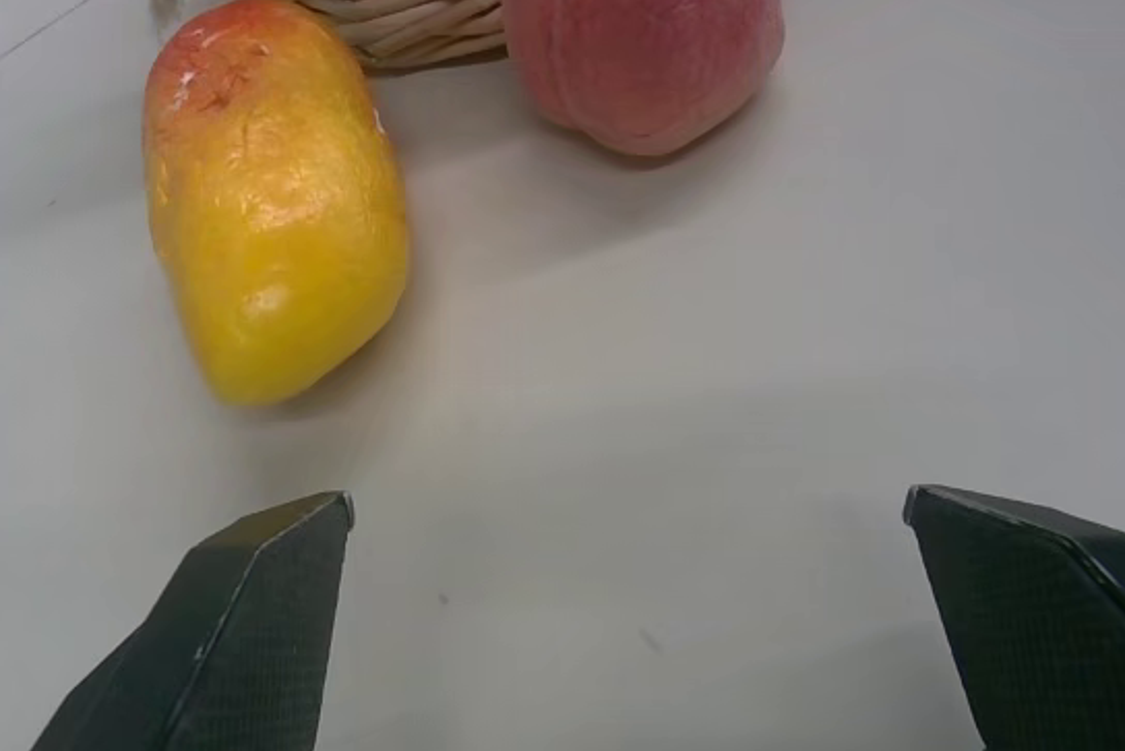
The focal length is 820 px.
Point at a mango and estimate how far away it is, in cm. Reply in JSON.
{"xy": [274, 203], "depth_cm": 15.1}
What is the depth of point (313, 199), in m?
0.152
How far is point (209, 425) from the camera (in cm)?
18.1
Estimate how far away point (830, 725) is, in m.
0.110
